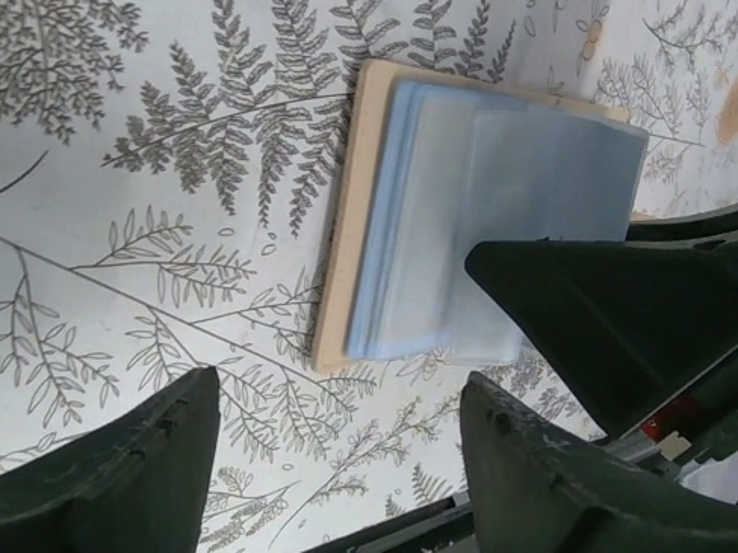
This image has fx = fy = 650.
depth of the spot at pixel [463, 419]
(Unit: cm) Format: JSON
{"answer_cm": 13.8}
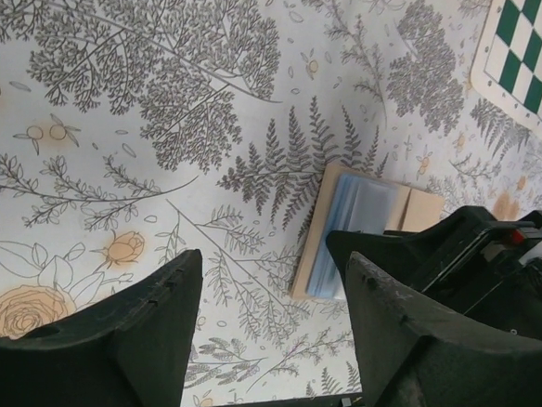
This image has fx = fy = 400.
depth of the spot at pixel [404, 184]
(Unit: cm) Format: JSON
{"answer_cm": 35.2}
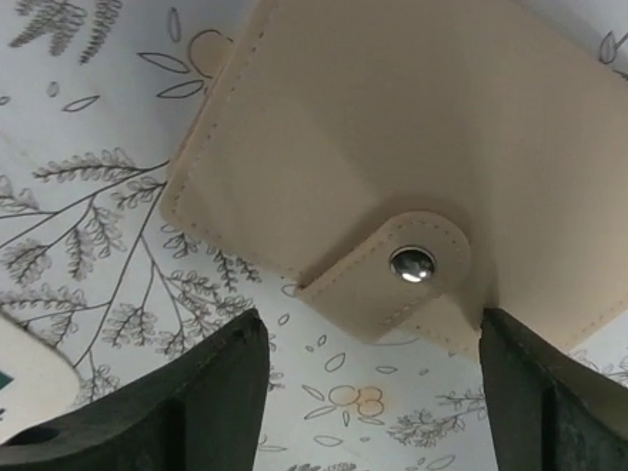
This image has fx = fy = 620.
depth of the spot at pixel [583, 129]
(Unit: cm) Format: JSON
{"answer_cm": 11.9}
